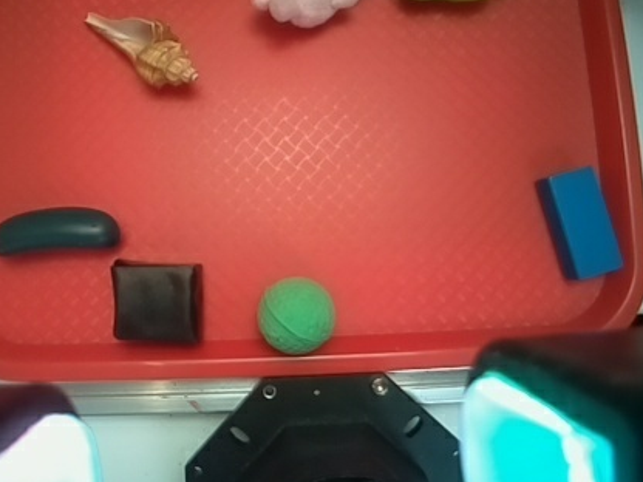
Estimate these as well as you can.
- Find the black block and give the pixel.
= <156, 300>
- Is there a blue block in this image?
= Yes
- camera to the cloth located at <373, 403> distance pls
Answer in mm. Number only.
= Not in view
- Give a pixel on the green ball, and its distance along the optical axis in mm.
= <299, 315>, 250 millimetres
